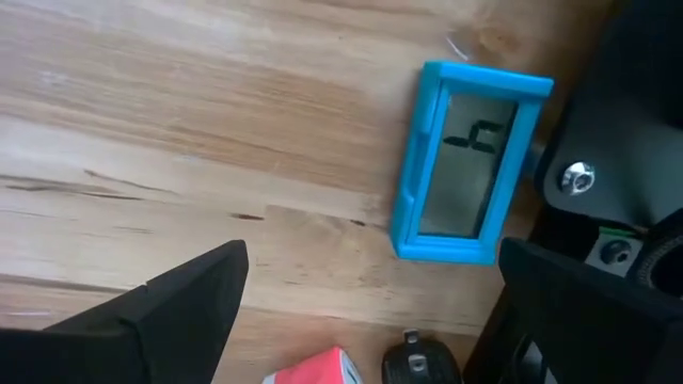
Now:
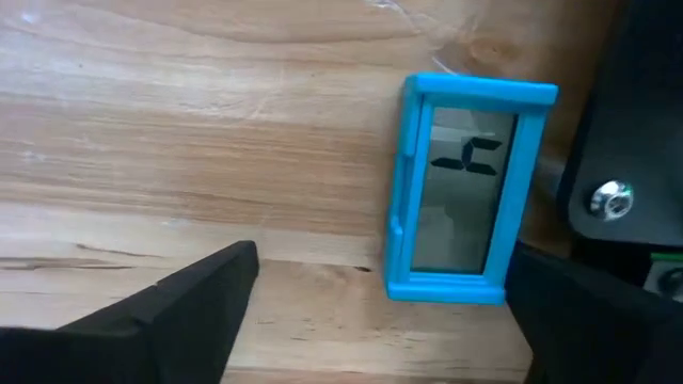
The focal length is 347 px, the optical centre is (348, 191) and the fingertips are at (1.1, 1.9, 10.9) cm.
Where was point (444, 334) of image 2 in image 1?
[419, 288]
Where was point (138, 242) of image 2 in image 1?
[149, 175]
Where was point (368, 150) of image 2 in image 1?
[381, 115]
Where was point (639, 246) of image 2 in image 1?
[592, 220]
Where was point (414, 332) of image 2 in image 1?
[394, 283]
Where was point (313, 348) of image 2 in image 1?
[303, 292]
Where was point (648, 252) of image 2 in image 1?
[598, 225]
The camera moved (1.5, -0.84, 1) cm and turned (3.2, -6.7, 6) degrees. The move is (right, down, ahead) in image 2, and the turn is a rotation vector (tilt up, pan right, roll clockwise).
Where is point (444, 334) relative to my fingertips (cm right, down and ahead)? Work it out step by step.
Same point in image 1: (419, 288)
Lens distortion: small
Corrected for the turn = (419, 288) rotated by (-3.2, 6.7, -6) degrees = (476, 302)
Shift in x = 476 - 444 = 32 px
Pixels from centre = 476 - 348 = 128 px
Depth = (focal length * move right - pixels from centre * move ahead) / shift = (347 * 1.5 - 128 * 1) / 32 = (520.5 - 128) / 32 = 392.5 / 32 = 12.3 cm
Right of the camera = (x - centre x) * depth / focal length = (444 - 348) * 12.3 / 347 = 3.4 cm
Down from the camera = (y - centre y) * depth / focal length = (334 - 191) * 12.3 / 347 = 5.1 cm
Offset = (right, down, depth) - fingertips = (3.4, 5.1, 12.3) - (1.1, 1.9, 10.9) = (2.3, 3.2, 1.4) cm
If I closed now, would that point be between the fingertips? no
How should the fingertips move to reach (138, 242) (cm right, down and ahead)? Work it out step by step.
Same point in image 1: (149, 175)
Lens distortion: small
Corrected for the turn = (149, 175) rotated by (-3.2, 6.7, -6) degrees = (200, 212)
Shift in x = 200 - 138 = 62 px
Pixels from centre = 200 - 348 = -148 px
Depth = (focal length * move right - pixels from centre * move ahead) / shift = (347 * 1.5 - (-148) * 1) / 62 = (520.5 - (-148)) / 62 = 668.5 / 62 = 10.8 cm
Right of the camera = (x - centre x) * depth / focal length = (138 - 348) * 10.8 / 347 = -6.5 cm
Down from the camera = (y - centre y) * depth / focal length = (242 - 191) * 10.8 / 347 = 1.6 cm
Offset = (right, down, depth) - fingertips = (-6.5, 1.6, 10.8) - (1.1, 1.9, 10.9) = (-7.6, -0.3, -0.1) cm
If I closed now, would that point be between the fingertips? no
